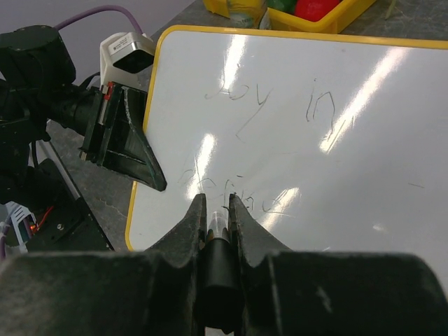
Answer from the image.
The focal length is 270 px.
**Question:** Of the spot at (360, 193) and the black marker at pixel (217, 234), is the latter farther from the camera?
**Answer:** No.

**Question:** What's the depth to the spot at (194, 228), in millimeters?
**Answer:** 99 mm.

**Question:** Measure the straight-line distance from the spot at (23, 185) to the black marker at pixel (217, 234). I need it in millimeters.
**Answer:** 434 mm.

